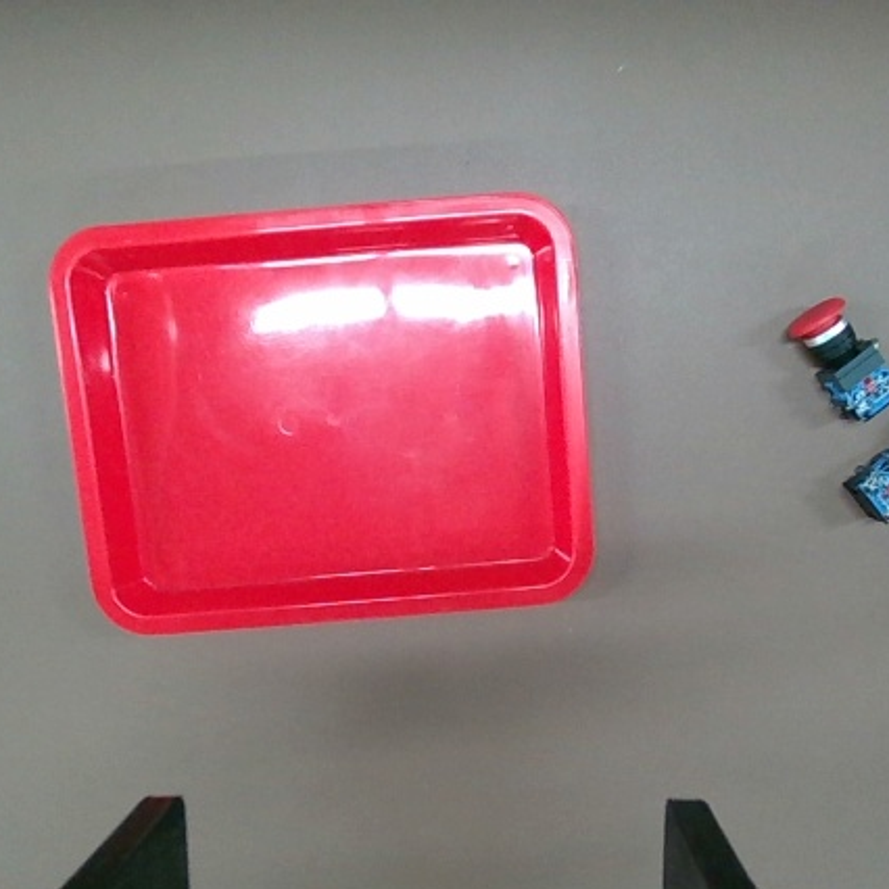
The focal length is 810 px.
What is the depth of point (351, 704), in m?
0.58
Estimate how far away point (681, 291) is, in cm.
54.0
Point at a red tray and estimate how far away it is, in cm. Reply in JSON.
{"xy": [326, 401], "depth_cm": 54.5}
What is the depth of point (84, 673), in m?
0.57
